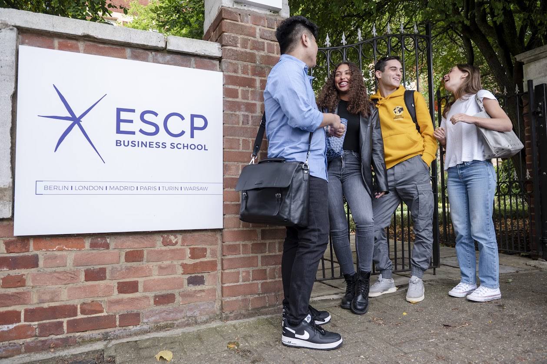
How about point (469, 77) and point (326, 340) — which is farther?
point (469, 77)

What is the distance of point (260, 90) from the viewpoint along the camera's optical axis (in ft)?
10.3

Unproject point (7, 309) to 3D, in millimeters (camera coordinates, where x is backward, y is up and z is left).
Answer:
(-2402, -821, 1710)

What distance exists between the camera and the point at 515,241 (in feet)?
22.6

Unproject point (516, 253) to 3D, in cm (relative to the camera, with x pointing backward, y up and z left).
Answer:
(-582, -110, -378)

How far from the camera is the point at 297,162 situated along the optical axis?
7.77 feet

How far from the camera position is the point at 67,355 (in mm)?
2428

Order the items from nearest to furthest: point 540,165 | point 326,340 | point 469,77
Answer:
point 326,340 → point 469,77 → point 540,165

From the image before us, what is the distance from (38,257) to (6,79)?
1.18m

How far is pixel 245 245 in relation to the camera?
9.87 ft

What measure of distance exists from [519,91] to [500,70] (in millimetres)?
574

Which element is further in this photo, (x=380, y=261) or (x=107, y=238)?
(x=380, y=261)

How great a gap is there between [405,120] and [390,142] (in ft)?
0.81

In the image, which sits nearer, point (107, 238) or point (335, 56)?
point (107, 238)

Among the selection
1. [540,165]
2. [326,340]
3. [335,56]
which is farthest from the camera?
[335,56]

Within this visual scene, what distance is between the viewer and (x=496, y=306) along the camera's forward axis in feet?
10.3

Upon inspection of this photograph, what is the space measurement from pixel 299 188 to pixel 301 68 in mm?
818

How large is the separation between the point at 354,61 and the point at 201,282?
759 cm

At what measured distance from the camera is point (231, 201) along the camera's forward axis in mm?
3004

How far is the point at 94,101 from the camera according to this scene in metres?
2.64

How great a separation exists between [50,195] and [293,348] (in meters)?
1.90

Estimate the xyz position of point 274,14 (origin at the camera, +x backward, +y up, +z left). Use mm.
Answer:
(-3227, 1444, -11)

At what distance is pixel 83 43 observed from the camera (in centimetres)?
266
